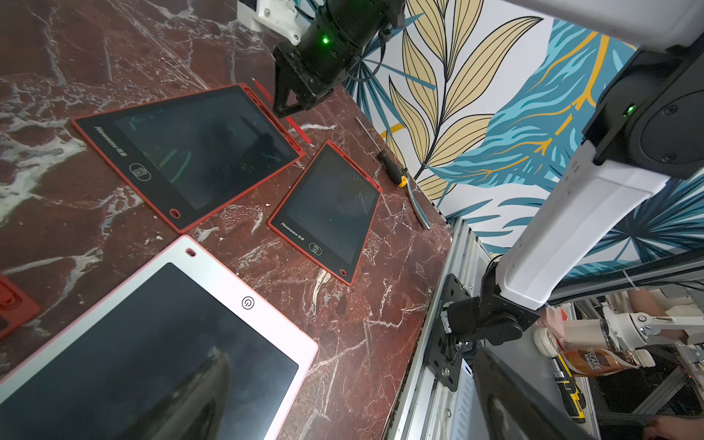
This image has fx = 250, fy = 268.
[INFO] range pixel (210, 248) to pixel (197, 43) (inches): 12.4
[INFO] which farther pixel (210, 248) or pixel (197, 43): pixel (197, 43)
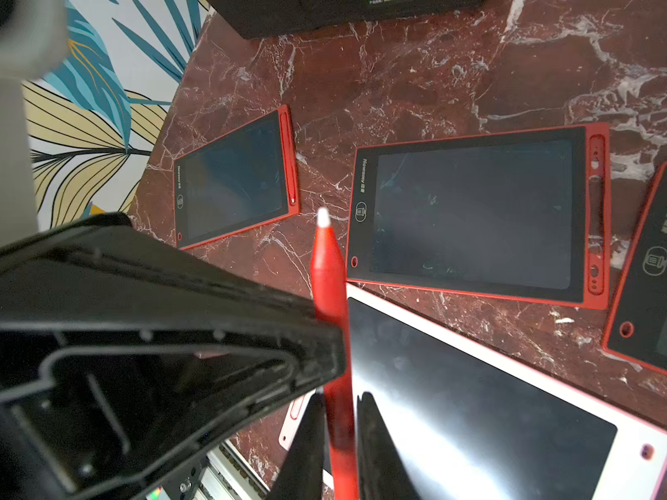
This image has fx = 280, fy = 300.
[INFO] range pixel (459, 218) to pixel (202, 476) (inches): 16.7
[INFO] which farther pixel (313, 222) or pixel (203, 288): pixel (313, 222)
